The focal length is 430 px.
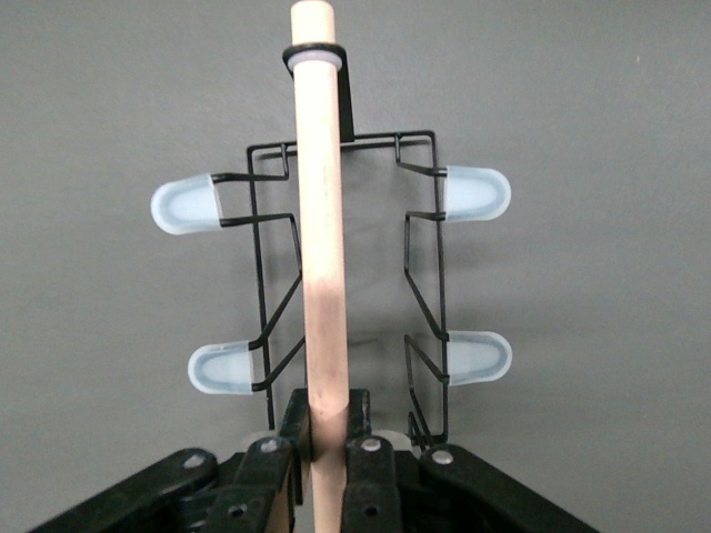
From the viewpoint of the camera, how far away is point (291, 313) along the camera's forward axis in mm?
327

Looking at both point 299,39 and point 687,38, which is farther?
point 687,38

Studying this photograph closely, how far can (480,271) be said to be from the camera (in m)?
0.323

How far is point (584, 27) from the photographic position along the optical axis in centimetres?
30.6

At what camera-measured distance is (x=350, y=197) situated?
0.318 meters

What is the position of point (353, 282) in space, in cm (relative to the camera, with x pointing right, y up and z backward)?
(-0.4, -0.8, -32.5)

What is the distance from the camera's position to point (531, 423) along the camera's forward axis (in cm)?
33.5

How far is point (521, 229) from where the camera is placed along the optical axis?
1.050 feet

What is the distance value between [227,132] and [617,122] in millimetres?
285

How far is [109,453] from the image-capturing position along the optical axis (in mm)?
339

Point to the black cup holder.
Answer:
[346, 277]

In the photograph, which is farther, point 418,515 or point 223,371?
point 223,371

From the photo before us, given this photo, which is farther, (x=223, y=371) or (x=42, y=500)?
(x=42, y=500)

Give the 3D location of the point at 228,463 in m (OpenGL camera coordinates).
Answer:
(-0.037, -0.055, -0.122)

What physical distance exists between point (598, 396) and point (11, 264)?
462 millimetres

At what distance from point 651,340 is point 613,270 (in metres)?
0.063

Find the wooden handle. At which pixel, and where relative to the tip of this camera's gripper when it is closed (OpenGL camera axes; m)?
[322, 222], offset (-0.001, 0.077, 0.029)

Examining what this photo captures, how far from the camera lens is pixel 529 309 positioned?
0.326 m

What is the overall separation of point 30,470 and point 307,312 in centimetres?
34.8
